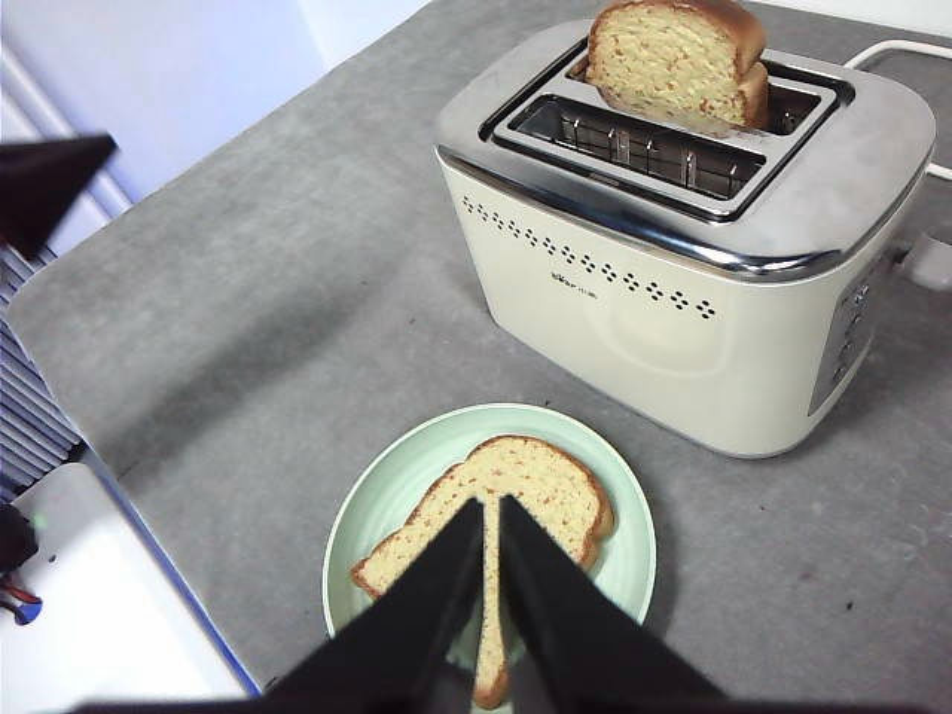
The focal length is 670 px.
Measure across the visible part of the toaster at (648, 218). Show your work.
Physical size ≈ 24.9 cm
Endpoints: (435, 154), (882, 289)
Apparent size = sqrt((882 - 435)^2 + (289 - 154)^2) = 467 px
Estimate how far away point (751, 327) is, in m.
0.31
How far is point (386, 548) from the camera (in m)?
0.42
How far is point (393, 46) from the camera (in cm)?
87.0
